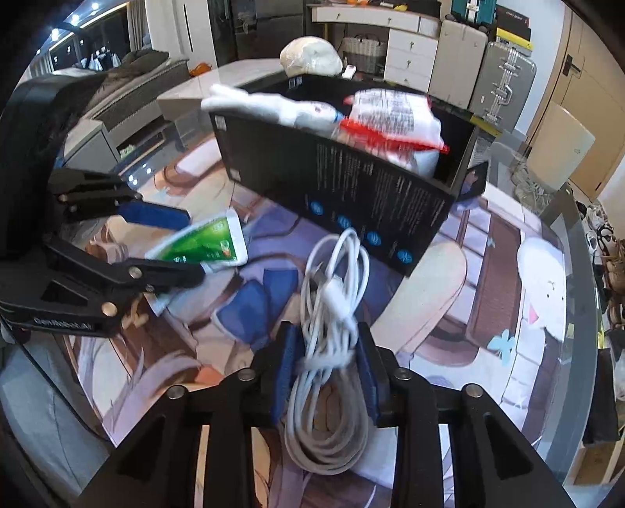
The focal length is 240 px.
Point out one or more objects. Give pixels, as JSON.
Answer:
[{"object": "coiled white cable", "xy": [332, 332]}]

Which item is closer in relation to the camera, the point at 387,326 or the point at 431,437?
the point at 431,437

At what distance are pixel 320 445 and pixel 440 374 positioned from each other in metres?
0.077

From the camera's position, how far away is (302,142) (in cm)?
11.3

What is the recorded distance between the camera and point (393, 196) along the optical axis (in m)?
0.107

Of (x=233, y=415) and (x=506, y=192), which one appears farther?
(x=506, y=192)

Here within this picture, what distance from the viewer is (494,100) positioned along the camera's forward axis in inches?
35.69

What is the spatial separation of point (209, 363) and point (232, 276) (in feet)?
0.188

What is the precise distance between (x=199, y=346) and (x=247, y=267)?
0.194 ft

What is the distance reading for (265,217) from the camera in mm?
171

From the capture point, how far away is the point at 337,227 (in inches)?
6.04

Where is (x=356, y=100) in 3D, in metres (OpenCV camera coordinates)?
(0.019, -0.101, 0.115)

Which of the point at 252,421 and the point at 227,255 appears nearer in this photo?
the point at 252,421

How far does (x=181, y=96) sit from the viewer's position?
0.643m

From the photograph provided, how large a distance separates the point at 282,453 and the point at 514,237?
0.802 feet

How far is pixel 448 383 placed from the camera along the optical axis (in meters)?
0.114

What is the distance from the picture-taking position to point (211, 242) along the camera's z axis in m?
0.140

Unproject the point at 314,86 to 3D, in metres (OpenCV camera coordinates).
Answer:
(-0.009, -0.183, 0.186)
